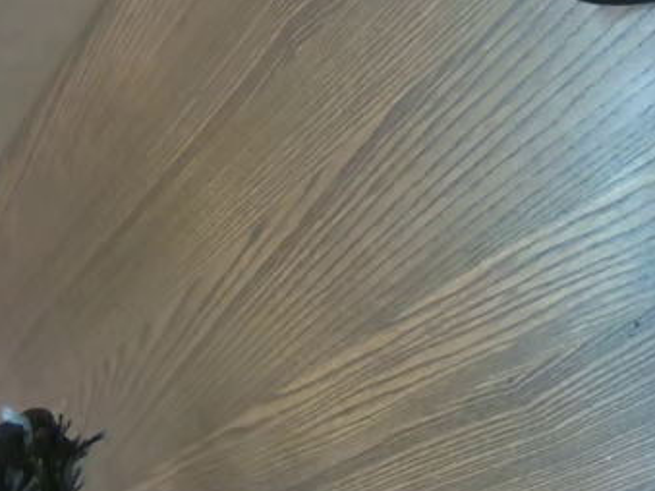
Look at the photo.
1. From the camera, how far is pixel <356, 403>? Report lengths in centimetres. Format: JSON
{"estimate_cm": 48.4}
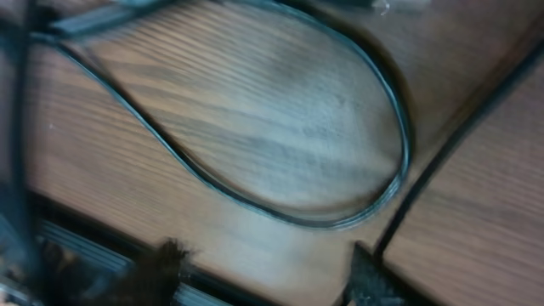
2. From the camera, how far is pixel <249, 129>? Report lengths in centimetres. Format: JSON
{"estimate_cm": 13.0}
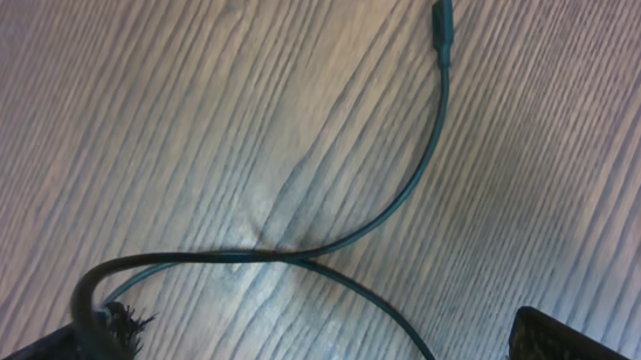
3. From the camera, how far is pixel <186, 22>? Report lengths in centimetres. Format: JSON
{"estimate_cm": 22.9}
